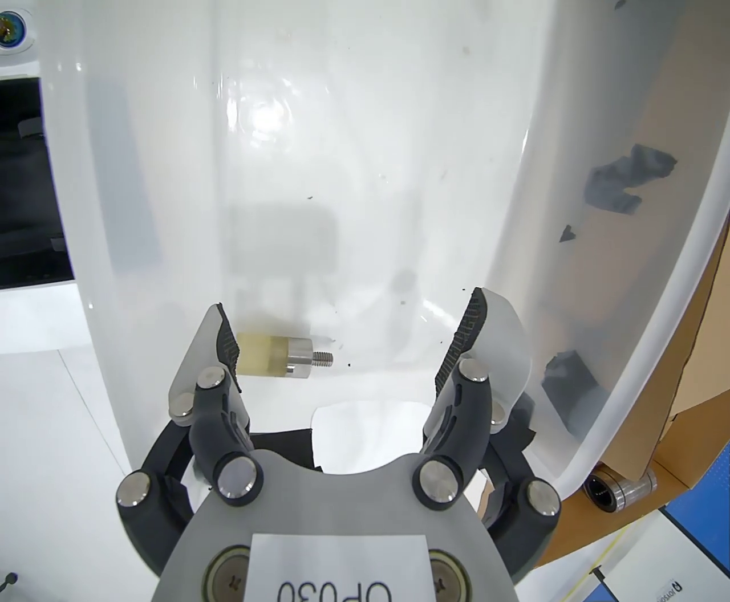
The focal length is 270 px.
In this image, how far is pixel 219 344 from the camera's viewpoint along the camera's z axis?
3.92 inches

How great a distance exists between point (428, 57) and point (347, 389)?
0.681ft

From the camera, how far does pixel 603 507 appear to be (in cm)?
31.1

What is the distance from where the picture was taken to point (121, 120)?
0.123 metres

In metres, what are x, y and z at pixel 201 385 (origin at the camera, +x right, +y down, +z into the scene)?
(-0.042, 0.025, 0.081)

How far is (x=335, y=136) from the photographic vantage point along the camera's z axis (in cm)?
14.0

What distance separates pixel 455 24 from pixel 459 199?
3.43 inches

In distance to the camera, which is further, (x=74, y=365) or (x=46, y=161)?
(x=74, y=365)

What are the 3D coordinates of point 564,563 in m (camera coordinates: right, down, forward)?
(2.121, 2.505, 2.366)

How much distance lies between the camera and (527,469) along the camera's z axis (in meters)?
0.072

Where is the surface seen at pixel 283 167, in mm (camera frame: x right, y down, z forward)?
(-32, -68, 142)

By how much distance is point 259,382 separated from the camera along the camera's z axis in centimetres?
19.1

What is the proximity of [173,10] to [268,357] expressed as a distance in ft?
0.575

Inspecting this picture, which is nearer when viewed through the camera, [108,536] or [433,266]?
[433,266]

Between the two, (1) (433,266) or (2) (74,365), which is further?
(2) (74,365)

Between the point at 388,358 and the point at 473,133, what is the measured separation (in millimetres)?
152

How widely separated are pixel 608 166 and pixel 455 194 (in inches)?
2.87

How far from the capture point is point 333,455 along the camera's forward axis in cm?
23.1

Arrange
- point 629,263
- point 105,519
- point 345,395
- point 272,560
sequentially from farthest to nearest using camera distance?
point 105,519 > point 345,395 > point 629,263 > point 272,560

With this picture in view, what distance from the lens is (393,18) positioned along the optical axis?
0.123 m

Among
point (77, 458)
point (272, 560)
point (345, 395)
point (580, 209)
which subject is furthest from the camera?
point (77, 458)

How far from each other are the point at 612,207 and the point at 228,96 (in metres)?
0.187

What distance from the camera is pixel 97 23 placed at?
106 mm
